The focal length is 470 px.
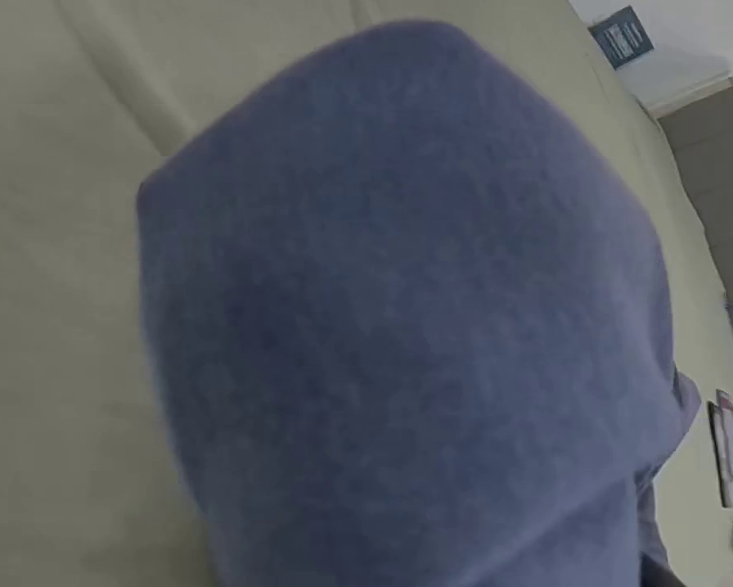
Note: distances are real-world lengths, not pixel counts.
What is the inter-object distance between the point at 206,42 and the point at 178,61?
0.57 inches

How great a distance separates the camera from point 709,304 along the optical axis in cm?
71.6

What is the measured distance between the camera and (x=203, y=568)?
93mm

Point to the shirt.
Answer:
(401, 366)

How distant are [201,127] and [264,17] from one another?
62mm

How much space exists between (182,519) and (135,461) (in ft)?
0.054

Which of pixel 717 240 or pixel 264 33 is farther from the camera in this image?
pixel 717 240

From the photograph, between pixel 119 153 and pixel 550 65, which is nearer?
pixel 119 153

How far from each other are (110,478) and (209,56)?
0.122m

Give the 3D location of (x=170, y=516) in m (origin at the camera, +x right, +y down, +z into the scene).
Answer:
(-0.047, 0.047, 0.093)

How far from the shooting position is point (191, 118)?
12.7 cm

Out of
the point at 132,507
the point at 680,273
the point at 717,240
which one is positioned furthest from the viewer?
the point at 717,240

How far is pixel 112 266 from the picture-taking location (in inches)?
4.05

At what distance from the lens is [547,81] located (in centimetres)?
39.6

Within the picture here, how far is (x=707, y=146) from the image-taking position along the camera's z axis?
97.2 cm

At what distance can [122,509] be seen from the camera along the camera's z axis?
8.7 centimetres

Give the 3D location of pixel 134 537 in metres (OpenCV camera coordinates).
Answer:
(-0.054, 0.050, 0.086)

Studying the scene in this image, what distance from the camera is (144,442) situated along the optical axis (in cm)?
9.6
